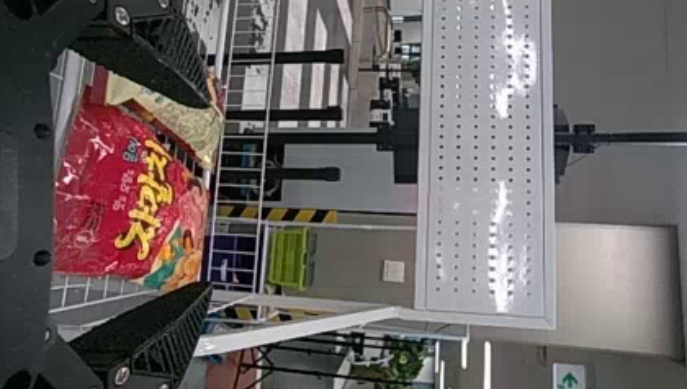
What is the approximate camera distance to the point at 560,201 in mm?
2708

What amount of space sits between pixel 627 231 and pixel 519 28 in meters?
1.960

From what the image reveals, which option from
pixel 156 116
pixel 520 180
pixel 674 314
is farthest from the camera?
pixel 674 314

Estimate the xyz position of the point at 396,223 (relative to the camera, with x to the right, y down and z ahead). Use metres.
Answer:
(0.328, 0.176, 2.187)

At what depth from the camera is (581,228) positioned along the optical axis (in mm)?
1976

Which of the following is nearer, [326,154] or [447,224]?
[447,224]

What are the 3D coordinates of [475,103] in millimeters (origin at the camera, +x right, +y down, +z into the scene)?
(199, -137, 530)

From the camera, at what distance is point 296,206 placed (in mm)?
2334

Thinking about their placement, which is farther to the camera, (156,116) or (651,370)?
(651,370)

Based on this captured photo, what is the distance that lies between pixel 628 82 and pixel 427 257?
2709 millimetres

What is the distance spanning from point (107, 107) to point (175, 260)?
185 millimetres

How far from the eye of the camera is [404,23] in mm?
10197

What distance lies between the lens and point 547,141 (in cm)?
50.9

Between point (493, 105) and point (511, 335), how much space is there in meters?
1.889

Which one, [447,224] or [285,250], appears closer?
[447,224]

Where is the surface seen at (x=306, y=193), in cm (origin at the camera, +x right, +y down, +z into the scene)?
(-23.9, -0.6, 233.1)

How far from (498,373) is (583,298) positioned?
4.127 ft

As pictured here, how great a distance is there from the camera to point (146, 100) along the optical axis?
38.4 centimetres

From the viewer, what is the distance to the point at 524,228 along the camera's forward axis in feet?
1.648

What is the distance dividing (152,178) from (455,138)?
1.332ft

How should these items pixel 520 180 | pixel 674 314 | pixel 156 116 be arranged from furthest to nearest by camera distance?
pixel 674 314 → pixel 520 180 → pixel 156 116

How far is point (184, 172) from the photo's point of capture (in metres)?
0.449

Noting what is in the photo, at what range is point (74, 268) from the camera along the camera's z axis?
0.324 meters
